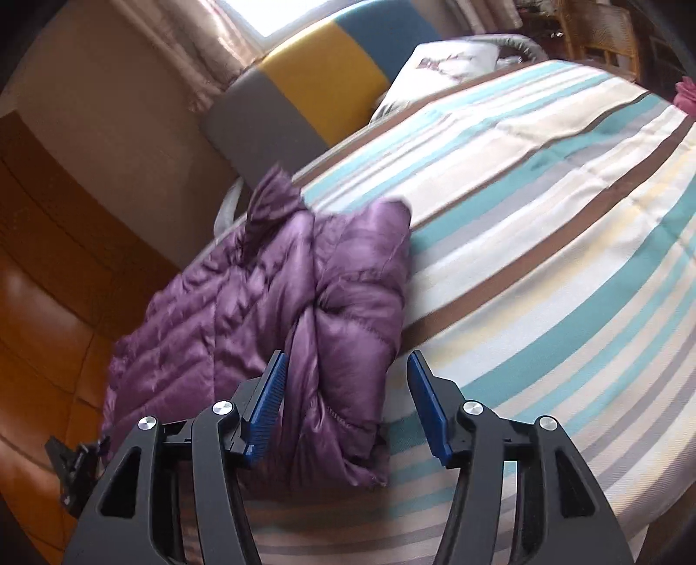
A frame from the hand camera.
[request] The bedspread at (x=544, y=239) — depth? Answer in mm.
[reply] 122
[request] What depth would a depth sensor at the camera report for the surface at (x=468, y=259)? Answer in mm.
[reply] 149
[request] how far away is the surface at (x=415, y=223) from the camera in this shot
Answer in mm.
[reply] 194
[request] When you look at this picture and think about how far things are from the camera, which would you say is nearer, the surface at (x=255, y=442) or the surface at (x=287, y=325)?
[reply] surface at (x=255, y=442)
[request] Depth reading at the surface at (x=563, y=327)? Answer in mm.
[reply] 99
[request] the surface at (x=299, y=90) further from lens than the surface at (x=494, y=145)
[reply] yes
